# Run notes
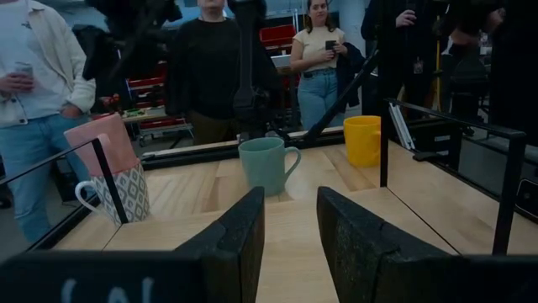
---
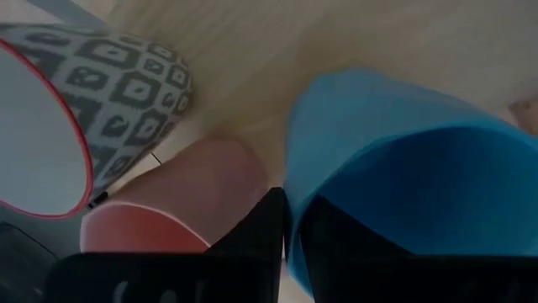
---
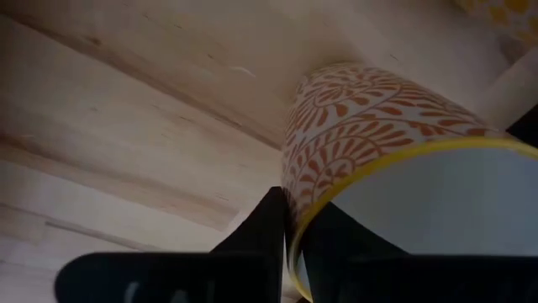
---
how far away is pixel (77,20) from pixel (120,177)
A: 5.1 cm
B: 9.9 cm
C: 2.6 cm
B
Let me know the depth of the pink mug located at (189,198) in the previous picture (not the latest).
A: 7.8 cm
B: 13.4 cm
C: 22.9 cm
B
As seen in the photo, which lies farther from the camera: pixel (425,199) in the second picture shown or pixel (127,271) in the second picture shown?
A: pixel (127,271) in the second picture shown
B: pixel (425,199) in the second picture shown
B
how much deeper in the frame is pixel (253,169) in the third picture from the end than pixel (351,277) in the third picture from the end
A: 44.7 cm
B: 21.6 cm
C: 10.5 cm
A
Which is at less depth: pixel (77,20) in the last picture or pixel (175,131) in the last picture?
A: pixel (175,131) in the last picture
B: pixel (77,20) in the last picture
B
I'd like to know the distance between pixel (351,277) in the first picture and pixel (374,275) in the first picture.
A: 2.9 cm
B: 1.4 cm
B
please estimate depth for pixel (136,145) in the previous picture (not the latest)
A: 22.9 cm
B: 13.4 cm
B
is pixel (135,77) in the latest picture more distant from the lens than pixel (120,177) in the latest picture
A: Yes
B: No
B
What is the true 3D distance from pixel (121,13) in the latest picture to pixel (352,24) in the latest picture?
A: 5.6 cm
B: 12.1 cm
B
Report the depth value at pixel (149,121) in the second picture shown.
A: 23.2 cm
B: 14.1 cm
B
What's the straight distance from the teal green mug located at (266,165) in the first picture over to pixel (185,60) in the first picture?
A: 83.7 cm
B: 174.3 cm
A
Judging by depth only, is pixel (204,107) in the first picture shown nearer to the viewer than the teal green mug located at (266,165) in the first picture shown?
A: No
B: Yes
A
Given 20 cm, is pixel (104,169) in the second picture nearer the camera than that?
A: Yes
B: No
A
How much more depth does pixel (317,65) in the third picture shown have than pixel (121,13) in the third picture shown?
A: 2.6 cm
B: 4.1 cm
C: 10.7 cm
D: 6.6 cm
A
